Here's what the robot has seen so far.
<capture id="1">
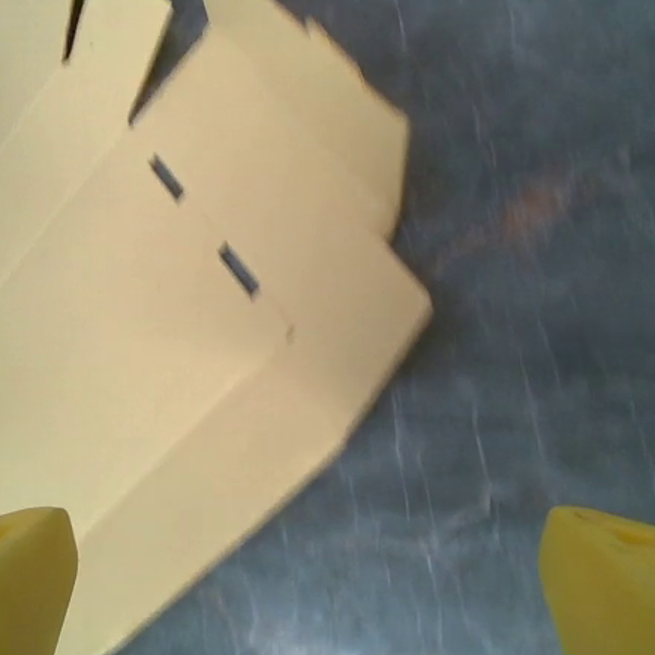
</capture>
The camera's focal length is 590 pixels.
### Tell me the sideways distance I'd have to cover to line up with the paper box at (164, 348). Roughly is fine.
2 inches left.

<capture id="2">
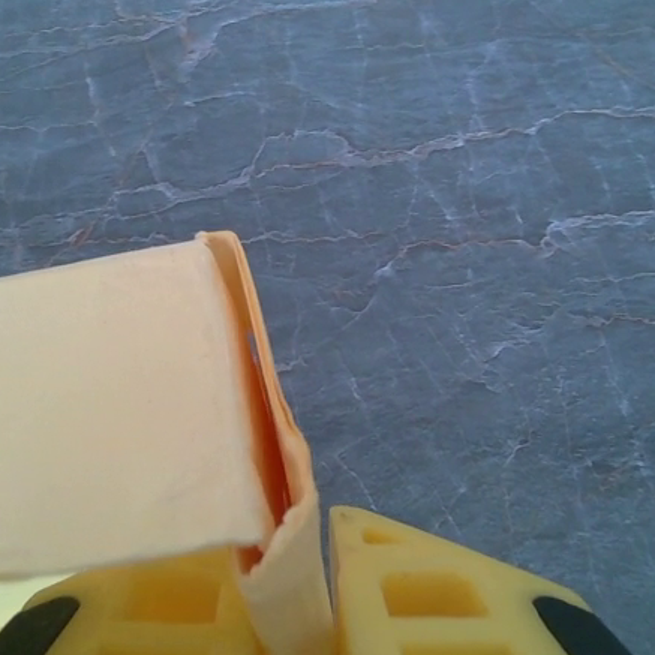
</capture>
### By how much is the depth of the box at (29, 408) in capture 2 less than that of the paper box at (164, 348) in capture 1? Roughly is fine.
5 inches.

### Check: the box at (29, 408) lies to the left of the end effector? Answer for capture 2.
Yes.

